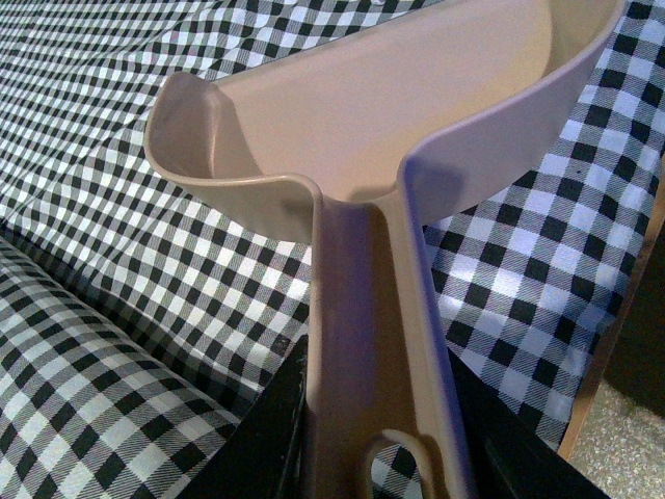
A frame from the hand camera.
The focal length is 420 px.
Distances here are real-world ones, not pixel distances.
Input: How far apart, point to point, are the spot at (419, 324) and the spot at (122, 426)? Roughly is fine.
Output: roughly 0.15 meters
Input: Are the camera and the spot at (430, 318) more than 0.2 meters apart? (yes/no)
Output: no
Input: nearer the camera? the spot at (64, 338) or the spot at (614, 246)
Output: the spot at (614, 246)
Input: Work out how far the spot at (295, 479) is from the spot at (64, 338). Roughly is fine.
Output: roughly 0.20 meters
